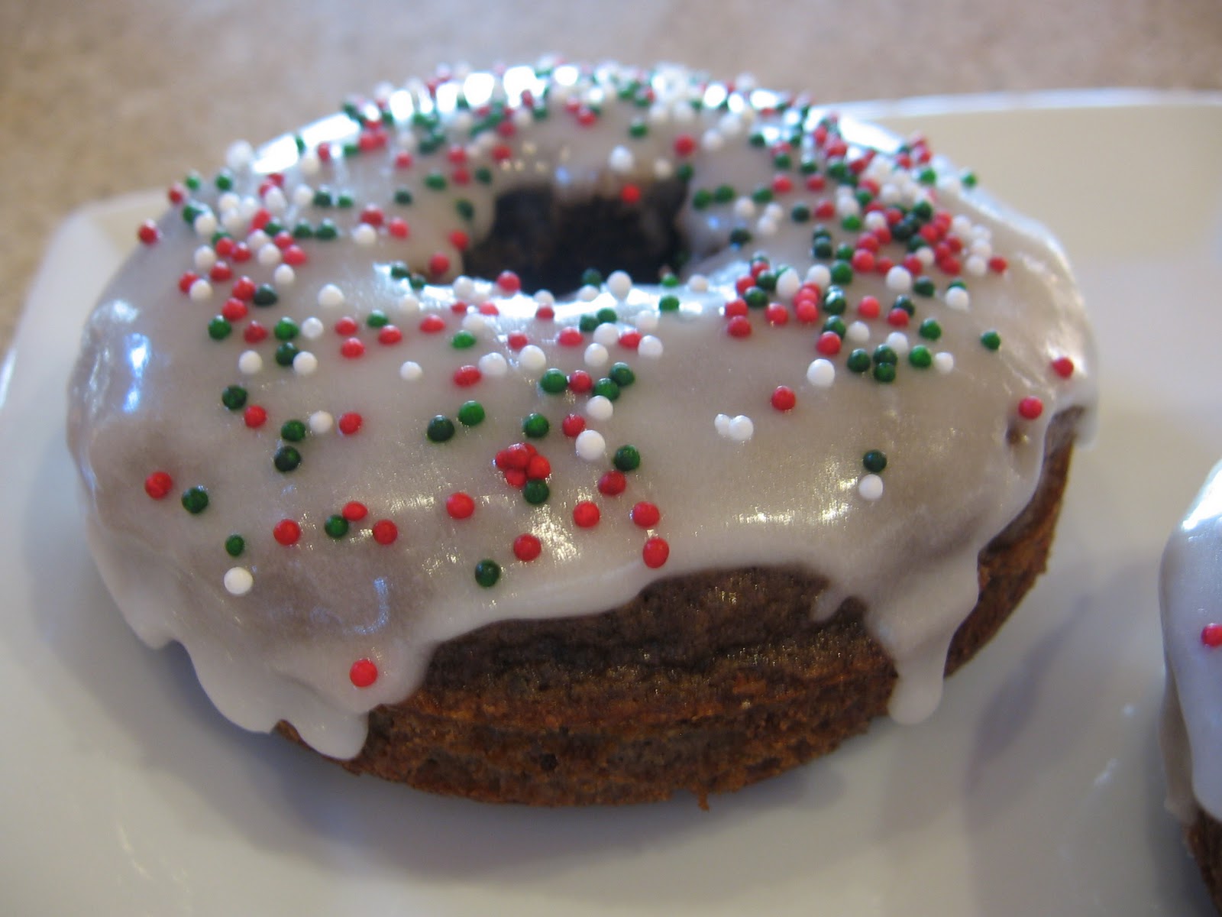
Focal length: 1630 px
How wide should I open the fingers to get around the donut near (580,428)?
[A] 0.29 metres
[B] 0.08 metres
[C] 0.19 metres
[D] 0.12 metres
B
